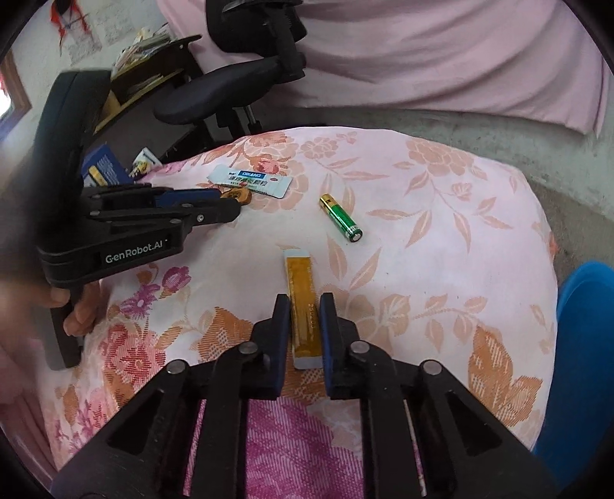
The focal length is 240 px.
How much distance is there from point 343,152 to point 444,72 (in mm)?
747

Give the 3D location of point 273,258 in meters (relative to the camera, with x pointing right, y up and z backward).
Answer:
(-0.018, -0.009, -0.144)

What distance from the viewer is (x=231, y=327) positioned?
0.112 meters

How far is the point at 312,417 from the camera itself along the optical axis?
0.078m

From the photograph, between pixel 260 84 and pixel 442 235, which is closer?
pixel 442 235

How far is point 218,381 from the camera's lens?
0.199 feet

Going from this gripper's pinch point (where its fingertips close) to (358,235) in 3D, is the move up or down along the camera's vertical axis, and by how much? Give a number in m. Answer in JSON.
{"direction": "up", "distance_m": 0.042}

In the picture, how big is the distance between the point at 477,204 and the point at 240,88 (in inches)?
21.22

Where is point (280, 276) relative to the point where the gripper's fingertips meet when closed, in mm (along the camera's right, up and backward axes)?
(-14, 18, -5)

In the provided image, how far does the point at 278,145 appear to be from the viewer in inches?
8.62

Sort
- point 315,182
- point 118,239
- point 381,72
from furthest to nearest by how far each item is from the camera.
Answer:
point 381,72
point 315,182
point 118,239

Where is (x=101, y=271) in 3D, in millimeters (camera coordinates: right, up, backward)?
(-95, -13, -81)

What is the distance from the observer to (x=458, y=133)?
0.741 m

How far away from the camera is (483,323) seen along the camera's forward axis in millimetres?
89

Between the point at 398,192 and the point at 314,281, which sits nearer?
the point at 314,281

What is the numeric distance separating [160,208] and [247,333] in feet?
0.298

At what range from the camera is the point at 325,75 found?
731 millimetres

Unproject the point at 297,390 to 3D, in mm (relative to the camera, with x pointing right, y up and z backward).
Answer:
(-2, -63, -87)

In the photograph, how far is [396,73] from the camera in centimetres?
62.1

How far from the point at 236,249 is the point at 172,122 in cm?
60.2

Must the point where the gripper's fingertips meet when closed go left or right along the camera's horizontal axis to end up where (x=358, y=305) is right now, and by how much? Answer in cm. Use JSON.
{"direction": "right", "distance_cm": 2.8}

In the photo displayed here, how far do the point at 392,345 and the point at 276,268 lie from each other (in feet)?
0.257

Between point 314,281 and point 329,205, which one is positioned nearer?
point 314,281

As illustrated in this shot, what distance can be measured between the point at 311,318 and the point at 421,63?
87.9 centimetres

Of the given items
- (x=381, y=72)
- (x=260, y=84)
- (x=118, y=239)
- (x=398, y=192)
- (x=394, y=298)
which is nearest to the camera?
(x=118, y=239)

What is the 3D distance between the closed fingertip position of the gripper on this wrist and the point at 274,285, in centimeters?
2.1

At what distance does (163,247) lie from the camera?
106mm
